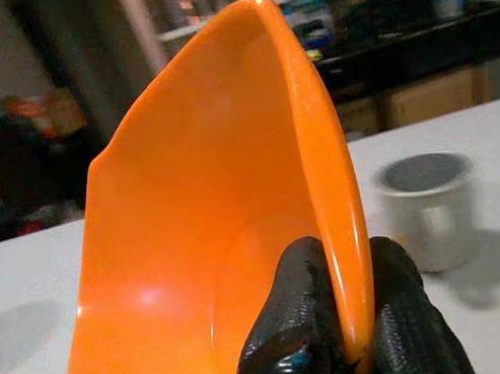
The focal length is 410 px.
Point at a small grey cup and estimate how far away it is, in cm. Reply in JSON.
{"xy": [426, 211], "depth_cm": 31.9}
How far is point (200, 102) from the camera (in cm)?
15.2
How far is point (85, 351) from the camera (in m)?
0.201
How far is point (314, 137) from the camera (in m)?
0.076
